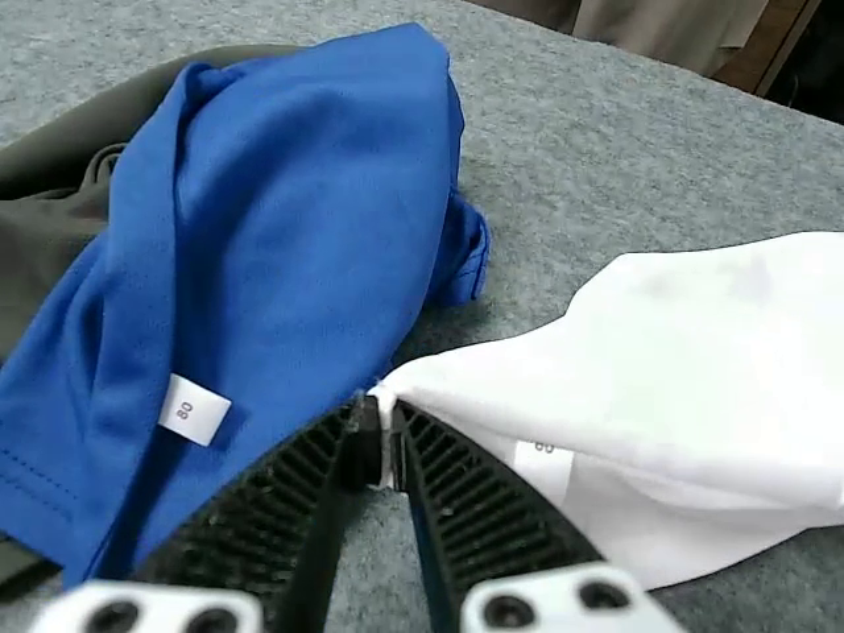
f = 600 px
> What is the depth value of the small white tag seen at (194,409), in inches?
It's about 6.6 inches away.
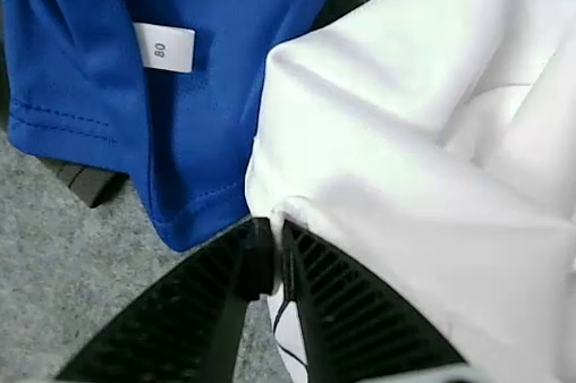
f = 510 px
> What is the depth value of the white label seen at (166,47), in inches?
It's about 6.2 inches away.
